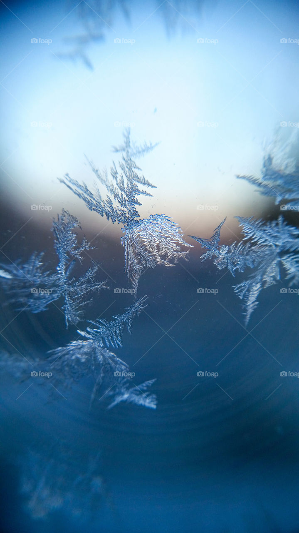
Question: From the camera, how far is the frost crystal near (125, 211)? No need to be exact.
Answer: Close to 3 centimetres.

